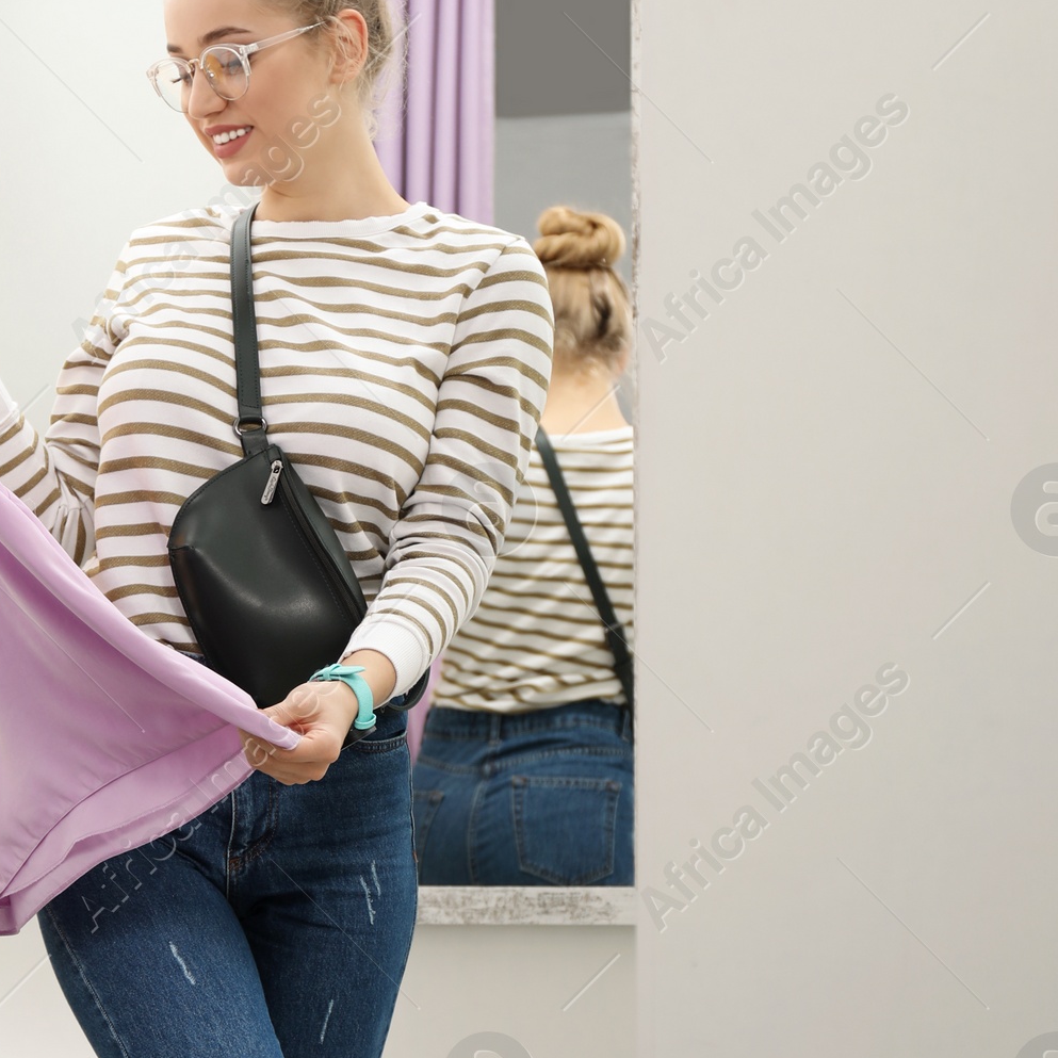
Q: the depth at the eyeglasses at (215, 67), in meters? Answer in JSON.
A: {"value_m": 2.852}
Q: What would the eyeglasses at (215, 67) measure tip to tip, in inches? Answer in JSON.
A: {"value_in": 5.9}
